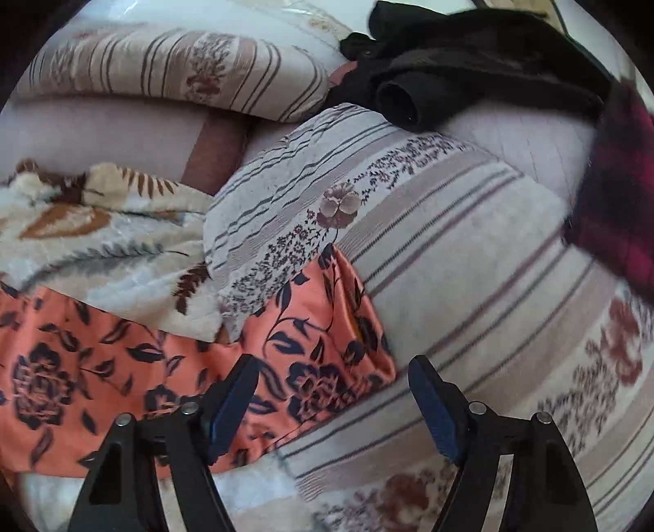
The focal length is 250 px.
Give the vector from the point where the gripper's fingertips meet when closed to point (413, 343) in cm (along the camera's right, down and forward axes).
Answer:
(5.7, 0.3, 4.1)

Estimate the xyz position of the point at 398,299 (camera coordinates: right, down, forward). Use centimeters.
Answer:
(5.0, 0.9, 18.9)

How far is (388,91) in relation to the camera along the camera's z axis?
0.237 m

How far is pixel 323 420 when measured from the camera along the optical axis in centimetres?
19.2

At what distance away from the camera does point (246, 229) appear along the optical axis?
30.9 centimetres

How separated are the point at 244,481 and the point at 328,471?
76 mm

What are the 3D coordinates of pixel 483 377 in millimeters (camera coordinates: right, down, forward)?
(95, 56, 130)

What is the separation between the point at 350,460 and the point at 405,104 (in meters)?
0.391

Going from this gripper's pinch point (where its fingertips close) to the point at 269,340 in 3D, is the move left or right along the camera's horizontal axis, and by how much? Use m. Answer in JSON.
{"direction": "left", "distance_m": 0.056}

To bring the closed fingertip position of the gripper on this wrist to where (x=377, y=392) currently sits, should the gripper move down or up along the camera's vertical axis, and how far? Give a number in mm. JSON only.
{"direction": "down", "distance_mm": 42}

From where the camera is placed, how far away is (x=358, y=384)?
18.2cm

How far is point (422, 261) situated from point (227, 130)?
1.553ft

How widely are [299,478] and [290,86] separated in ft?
1.757

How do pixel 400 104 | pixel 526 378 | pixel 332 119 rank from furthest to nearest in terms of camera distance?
pixel 332 119 → pixel 400 104 → pixel 526 378

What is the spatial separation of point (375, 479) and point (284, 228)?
10.52 inches

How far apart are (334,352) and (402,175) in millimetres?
185

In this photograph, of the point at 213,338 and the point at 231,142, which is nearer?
the point at 213,338

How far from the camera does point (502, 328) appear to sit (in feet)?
0.442

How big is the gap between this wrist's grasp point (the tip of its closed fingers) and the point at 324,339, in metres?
0.069

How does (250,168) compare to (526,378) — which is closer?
(526,378)

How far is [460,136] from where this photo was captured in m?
0.233

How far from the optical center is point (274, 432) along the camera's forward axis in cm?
20.1

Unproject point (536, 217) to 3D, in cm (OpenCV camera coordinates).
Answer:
(16.1, -5.6, 14.5)

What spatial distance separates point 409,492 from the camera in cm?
13.5

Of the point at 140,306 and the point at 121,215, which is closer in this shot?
the point at 140,306

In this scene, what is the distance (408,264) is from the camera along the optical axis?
0.194 m

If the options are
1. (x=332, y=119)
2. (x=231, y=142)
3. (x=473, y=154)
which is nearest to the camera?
(x=473, y=154)
